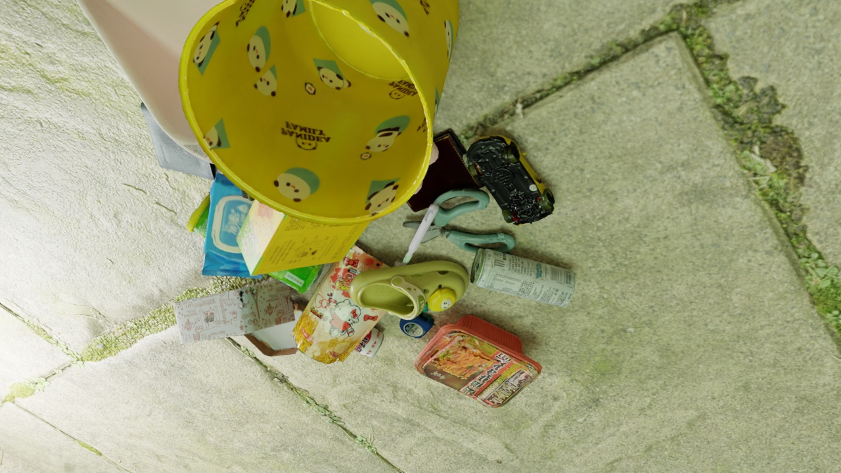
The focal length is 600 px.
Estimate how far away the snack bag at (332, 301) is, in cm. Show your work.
Opposite edges: (377, 259), (314, 360)
True span parallel to the image plane ≈ 19.9 cm
Span in pixels = √((377 - 314)² + (360 - 259)²) = 119 px
Depth = focal length × true span / span in pixels = 600 × 19.9 / 119 = 100.3 cm
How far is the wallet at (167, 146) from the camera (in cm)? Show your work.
Opposite edges: (140, 106), (216, 173)
True span parallel to the image plane ≈ 15.2 cm
Span in pixels = √((216 - 140)² + (173 - 106)²) = 101 px
Depth = focal length × true span / span in pixels = 600 × 15.2 / 101 = 90.3 cm
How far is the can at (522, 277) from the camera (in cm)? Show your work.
Opposite edges: (472, 265), (574, 290)
True span parallel to the image plane ≈ 15.5 cm
Span in pixels = √((574 - 472)² + (290 - 265)²) = 105 px
Depth = focal length × true span / span in pixels = 600 × 15.5 / 105 = 88.6 cm
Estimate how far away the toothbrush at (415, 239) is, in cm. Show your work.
Opposite edges: (437, 204), (401, 265)
True span parallel to the image plane ≈ 10.6 cm
Span in pixels = √((437 - 401)² + (265 - 204)²) = 71 px
Depth = focal length × true span / span in pixels = 600 × 10.6 / 71 = 89.6 cm
